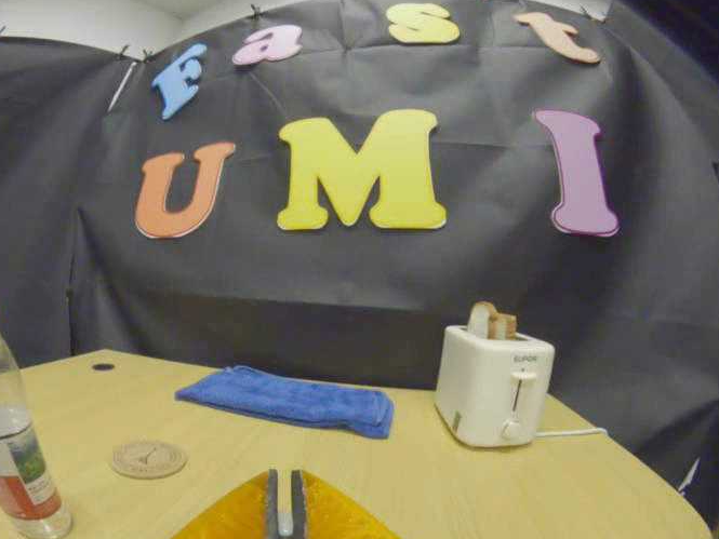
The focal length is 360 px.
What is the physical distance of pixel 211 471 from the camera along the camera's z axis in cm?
27.7

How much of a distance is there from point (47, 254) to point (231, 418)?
87.4 centimetres

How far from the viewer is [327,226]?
70.6 cm

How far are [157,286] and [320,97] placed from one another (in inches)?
26.75

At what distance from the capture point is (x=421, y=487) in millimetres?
292

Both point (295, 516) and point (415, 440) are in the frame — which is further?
point (415, 440)

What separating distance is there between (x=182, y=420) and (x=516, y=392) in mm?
462

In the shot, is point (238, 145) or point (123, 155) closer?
point (238, 145)

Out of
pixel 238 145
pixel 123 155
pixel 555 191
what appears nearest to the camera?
pixel 555 191

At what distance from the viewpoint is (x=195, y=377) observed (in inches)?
23.75

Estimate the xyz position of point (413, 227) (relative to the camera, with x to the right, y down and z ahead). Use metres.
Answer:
(0.107, -0.094, 0.662)

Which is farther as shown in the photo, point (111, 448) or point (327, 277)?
point (327, 277)

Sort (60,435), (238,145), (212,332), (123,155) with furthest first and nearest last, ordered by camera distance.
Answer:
(123,155) > (238,145) > (212,332) > (60,435)

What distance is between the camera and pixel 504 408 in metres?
0.383

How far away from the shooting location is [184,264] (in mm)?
751

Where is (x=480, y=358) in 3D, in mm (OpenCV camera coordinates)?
(160, 121, 410)

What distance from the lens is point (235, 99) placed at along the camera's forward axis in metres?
0.834

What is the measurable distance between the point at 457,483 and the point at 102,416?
49.2 centimetres

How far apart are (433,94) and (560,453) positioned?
2.652 feet

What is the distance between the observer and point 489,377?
0.396 m

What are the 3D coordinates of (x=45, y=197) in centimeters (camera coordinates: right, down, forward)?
(-94.6, -32.5, 72.5)

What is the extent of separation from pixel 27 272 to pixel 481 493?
1.201 meters

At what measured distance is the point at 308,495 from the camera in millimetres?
105
